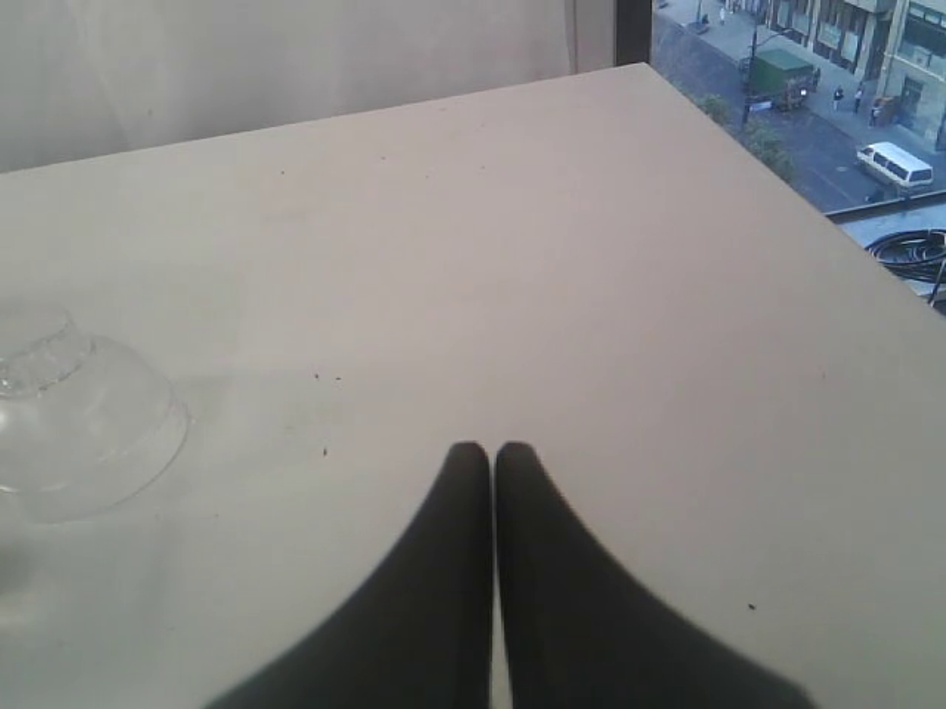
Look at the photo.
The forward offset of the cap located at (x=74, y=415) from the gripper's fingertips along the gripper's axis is 8.0 inches.
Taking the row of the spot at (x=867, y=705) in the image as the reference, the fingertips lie above it.
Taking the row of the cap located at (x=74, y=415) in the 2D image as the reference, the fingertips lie below it.
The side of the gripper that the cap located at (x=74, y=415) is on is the left.
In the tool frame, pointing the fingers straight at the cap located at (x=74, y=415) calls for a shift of 7.2 inches to the left and 3.3 inches down.
